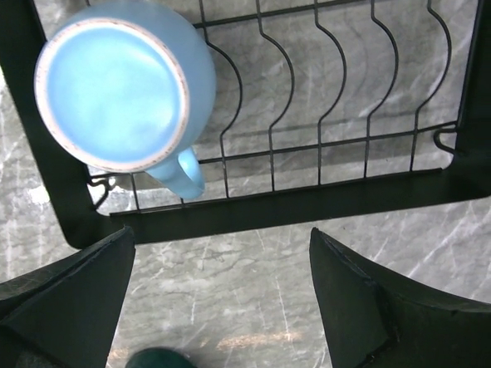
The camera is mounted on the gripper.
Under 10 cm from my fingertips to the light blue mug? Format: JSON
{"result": true}
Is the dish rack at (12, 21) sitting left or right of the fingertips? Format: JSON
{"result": "left"}
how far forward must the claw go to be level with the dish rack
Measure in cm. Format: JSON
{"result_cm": 10.4}
